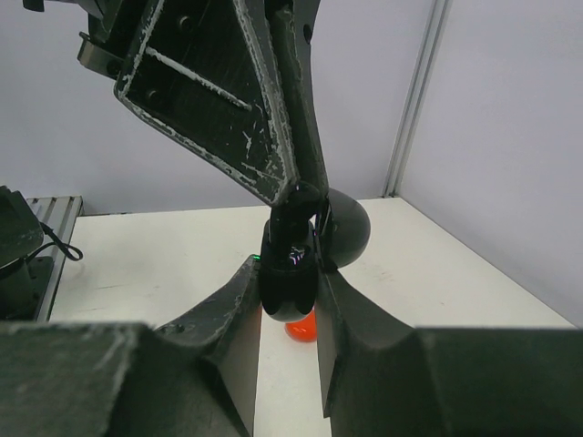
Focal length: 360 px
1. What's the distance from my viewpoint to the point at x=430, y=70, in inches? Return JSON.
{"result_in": 31.1}
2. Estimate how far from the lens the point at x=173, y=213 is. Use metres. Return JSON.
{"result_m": 0.676}
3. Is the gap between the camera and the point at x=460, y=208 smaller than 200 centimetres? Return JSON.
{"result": true}
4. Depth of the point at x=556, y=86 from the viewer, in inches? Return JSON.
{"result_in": 21.7}
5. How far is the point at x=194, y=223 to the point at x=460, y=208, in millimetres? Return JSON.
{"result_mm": 542}
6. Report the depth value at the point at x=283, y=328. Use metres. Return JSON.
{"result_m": 0.453}
